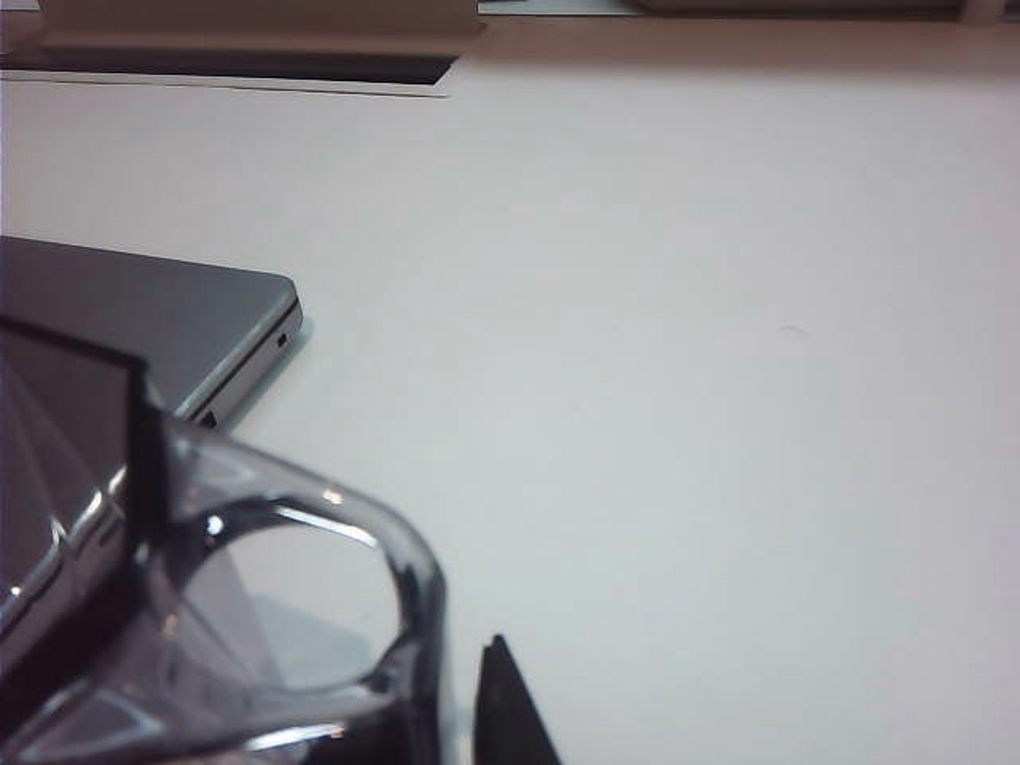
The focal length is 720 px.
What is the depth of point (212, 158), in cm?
38.8
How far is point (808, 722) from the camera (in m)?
0.153
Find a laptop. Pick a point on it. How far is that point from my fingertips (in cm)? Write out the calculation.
Where the fingertips would meet: at (451, 662), depth: about 9.6 cm
Laptop: at (211, 327), depth: about 23.7 cm
Forward = object depth - fingertip depth = 23.7 - 9.6 = 14.1 cm
Right of the fingertips: about -9.1 cm
Down from the fingertips: about -5.4 cm
Total distance = sqrt(forward^2 + right^2 + down^2) = sqrt(14.1^2 + (-9.1)^2 + (-5.4)^2) = 17.6 cm
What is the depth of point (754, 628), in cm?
17.0
